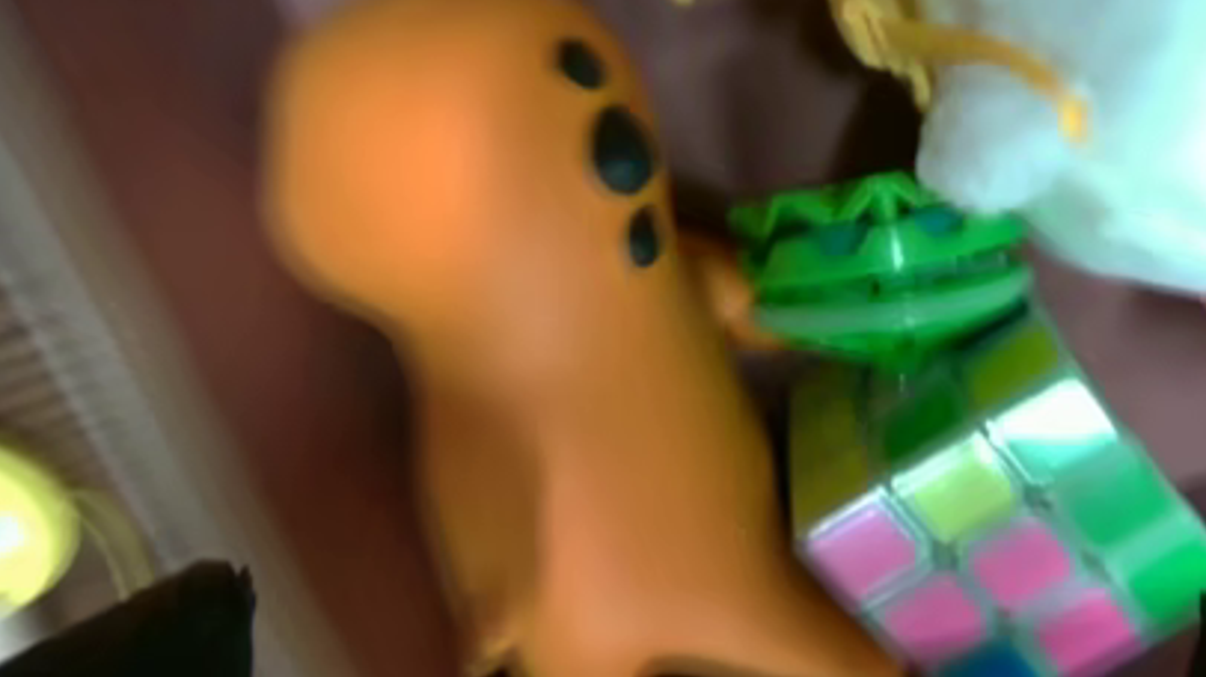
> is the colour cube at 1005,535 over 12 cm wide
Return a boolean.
False
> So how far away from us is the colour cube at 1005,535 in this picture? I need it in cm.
16.3
